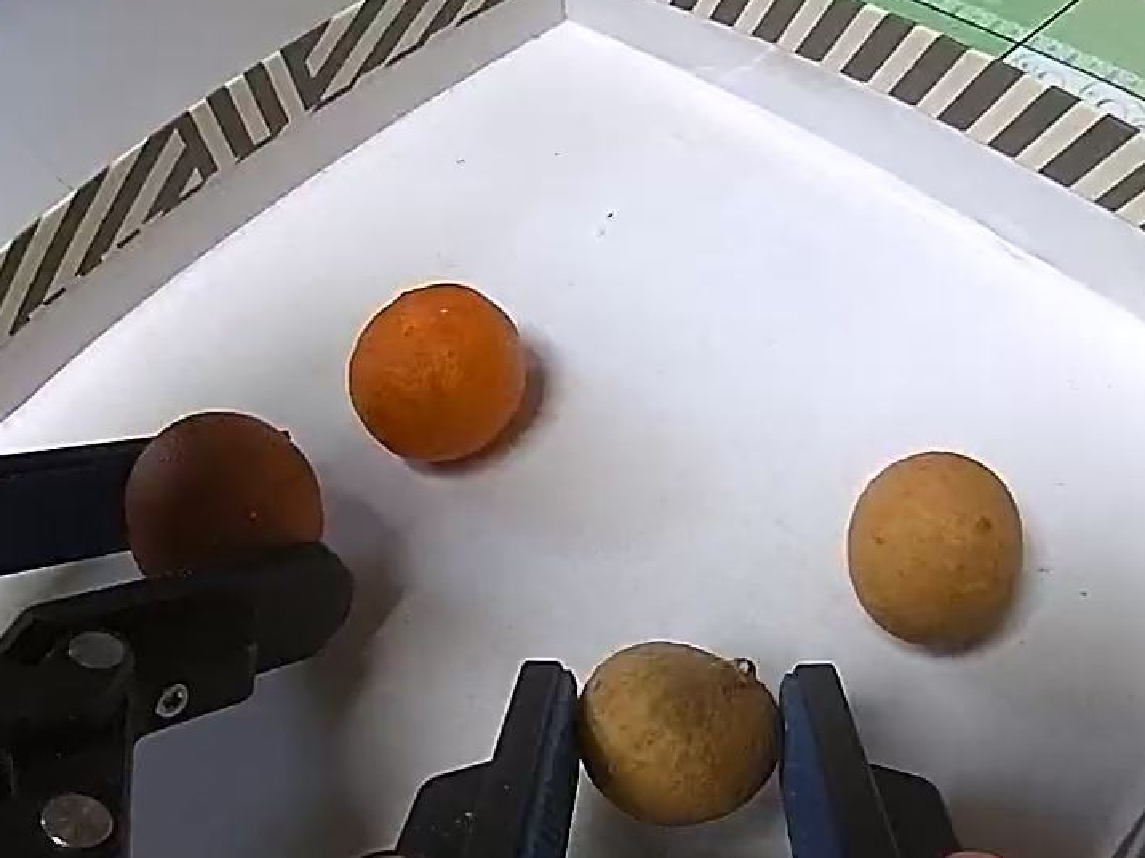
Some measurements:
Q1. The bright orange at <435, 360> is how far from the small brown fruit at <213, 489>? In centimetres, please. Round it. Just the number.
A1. 4

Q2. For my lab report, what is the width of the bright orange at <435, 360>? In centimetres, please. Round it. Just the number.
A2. 3

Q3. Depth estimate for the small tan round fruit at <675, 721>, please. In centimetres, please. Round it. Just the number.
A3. 11

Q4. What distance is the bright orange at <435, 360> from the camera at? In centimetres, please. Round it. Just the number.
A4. 16

